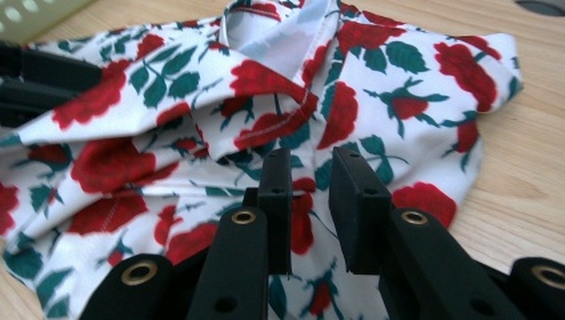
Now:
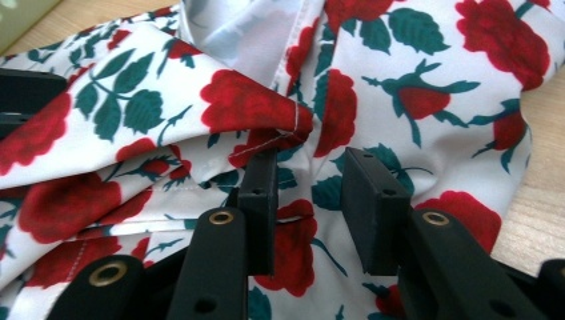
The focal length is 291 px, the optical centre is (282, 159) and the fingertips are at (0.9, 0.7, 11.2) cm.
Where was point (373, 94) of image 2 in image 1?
[372, 103]
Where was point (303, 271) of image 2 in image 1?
[304, 235]
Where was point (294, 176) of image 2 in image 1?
[301, 161]
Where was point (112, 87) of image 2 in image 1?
[161, 70]
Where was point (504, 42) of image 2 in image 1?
[466, 74]
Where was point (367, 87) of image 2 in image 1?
[367, 98]
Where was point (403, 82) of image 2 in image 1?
[395, 94]
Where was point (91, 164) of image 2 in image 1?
[135, 127]
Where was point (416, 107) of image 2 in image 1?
[403, 111]
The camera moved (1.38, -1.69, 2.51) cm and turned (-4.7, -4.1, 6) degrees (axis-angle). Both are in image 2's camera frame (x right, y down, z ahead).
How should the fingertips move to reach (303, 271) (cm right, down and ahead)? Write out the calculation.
Same point in image 1: (304, 235)
Lens distortion: small
Without the rotation = (304, 235) rotated by (4.7, 4.1, -6) degrees = (331, 207)
Parallax in y = 207 − 271 = -64 px
Pixels from centre = 207 − 159 = 48 px
Depth = (focal length × move down − pixels from centre × move ahead) ÷ parallax = (291 × (-1.69) − 48 × 2.51) ÷ (-64) = (-491.79 − 120.48) ÷ (-64) = -612.27 ÷ (-64) = 9.6 cm
Right of the camera = (x − centre x) × depth ÷ focal length = (303 − 282) × 9.6 ÷ 291 = 0.7 cm
Down from the camera = (y − centre y) × depth ÷ focal length = (271 − 159) × 9.6 ÷ 291 = 3.7 cm
Offset = (right, down, depth) − fingertips = (0.7, 3.7, 9.6) − (0.9, 0.7, 11.2) = (-0.2, 3.0, -1.6) cm
Between the fingers? no
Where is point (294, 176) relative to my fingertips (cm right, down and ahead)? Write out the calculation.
Same point in image 1: (301, 161)
Lens distortion: small
Without the rotation = (301, 161) rotated by (4.7, 4.1, -6) degrees = (321, 134)
Parallax in y = 134 − 176 = -42 px
Pixels from centre = 134 − 159 = -25 px
Depth = (focal length × move down − pixels from centre × move ahead) ÷ parallax = (291 × (-1.69) − (-25) × 2.51) ÷ (-42) = (-491.79 − (-62.75)) ÷ (-42) = -429.04 ÷ (-42) = 10.2 cm
Right of the camera = (x − centre x) × depth ÷ focal length = (294 − 282) × 10.2 ÷ 291 = 0.4 cm
Down from the camera = (y − centre y) × depth ÷ focal length = (176 − 159) × 10.2 ÷ 291 = 0.6 cm
Offset = (right, down, depth) − fingertips = (0.4, 0.6, 10.2) − (0.9, 0.7, 11.2) = (-0.5, -0.1, -1.0) cm
Between the fingers? yes
